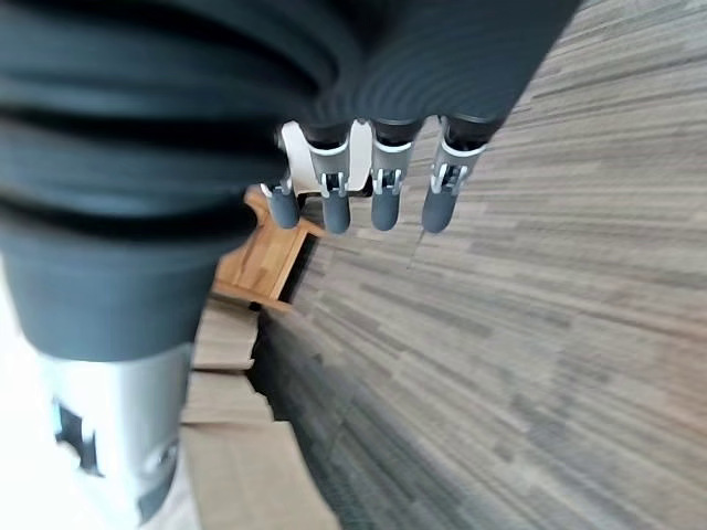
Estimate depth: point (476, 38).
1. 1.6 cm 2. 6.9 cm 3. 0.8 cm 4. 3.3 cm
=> 2. 6.9 cm
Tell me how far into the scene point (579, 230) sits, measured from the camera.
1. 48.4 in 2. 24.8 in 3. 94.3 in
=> 2. 24.8 in
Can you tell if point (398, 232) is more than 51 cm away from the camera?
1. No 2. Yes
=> 2. Yes
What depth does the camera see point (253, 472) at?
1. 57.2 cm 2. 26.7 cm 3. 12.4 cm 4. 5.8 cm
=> 1. 57.2 cm
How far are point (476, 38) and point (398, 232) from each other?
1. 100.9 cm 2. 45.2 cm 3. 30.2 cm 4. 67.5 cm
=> 1. 100.9 cm
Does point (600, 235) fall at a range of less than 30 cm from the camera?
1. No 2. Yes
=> 1. No
